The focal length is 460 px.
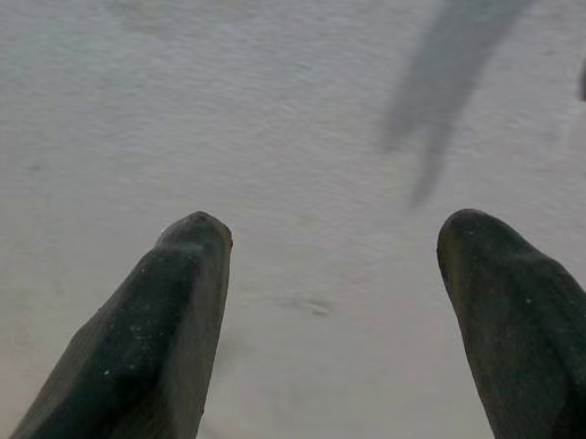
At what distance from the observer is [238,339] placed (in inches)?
10.51

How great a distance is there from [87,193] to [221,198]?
6.9 centimetres

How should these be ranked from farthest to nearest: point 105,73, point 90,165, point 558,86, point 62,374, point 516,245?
point 90,165
point 105,73
point 558,86
point 516,245
point 62,374

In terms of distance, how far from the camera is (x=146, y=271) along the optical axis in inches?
2.86

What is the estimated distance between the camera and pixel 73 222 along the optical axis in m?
0.24

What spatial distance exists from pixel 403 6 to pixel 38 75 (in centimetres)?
13.8

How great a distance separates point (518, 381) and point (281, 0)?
0.382 feet

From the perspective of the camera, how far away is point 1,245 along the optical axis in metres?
0.28

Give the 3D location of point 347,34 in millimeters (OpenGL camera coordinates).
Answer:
(16, 55, -135)

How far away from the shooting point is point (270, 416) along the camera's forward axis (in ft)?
1.06

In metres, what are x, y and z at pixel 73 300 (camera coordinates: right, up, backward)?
(-0.139, -0.051, -0.298)

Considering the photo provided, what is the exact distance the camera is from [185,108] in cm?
17.0

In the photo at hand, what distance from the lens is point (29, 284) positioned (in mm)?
303

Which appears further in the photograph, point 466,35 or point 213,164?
point 213,164

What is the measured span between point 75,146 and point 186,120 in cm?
5.9

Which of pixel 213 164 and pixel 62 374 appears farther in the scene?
pixel 213 164

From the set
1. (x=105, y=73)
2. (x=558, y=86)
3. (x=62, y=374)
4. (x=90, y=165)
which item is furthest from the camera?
(x=90, y=165)

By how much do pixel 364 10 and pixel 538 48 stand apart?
4.8 centimetres

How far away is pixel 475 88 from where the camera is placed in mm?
132

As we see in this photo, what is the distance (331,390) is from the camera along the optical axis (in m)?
0.27

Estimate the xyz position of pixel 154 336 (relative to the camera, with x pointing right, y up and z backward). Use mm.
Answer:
(-18, -16, -62)

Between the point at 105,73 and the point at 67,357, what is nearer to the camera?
the point at 67,357

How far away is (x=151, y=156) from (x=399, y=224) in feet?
0.34
